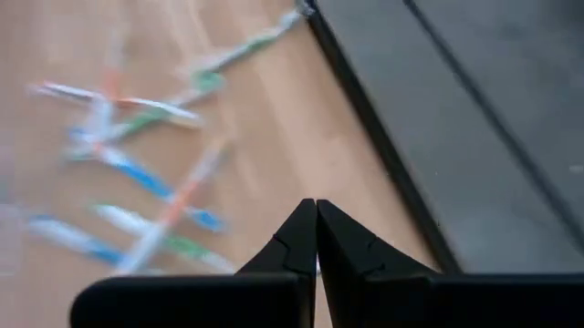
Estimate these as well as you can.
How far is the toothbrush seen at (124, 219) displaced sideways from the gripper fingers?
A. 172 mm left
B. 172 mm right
A. 172 mm left
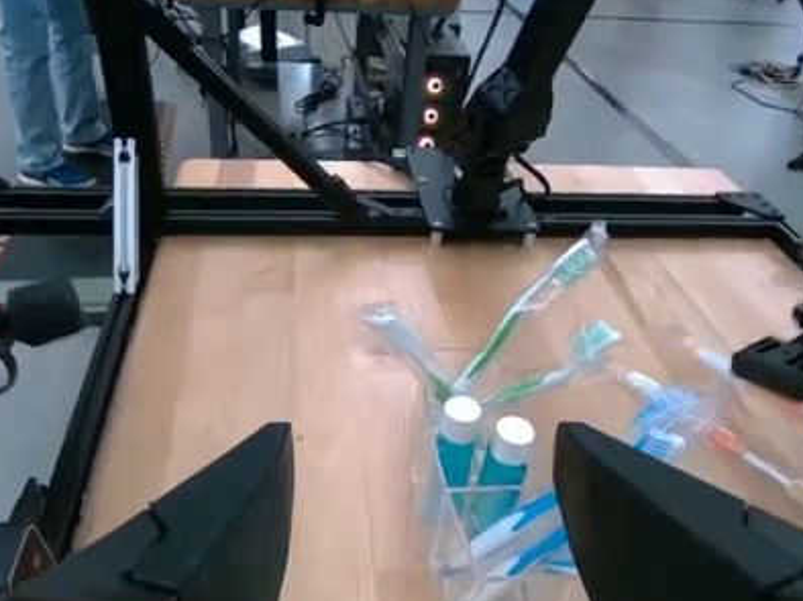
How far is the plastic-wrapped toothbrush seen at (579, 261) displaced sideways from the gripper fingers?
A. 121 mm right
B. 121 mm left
A. 121 mm right
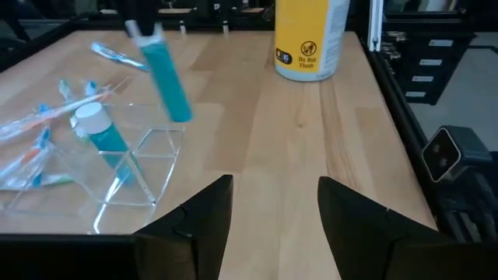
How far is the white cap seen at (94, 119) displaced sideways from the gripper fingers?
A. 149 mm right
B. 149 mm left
B. 149 mm left
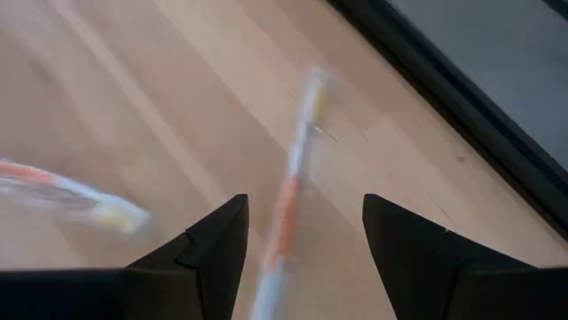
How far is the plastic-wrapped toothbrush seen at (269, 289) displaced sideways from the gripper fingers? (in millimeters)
19 mm left.
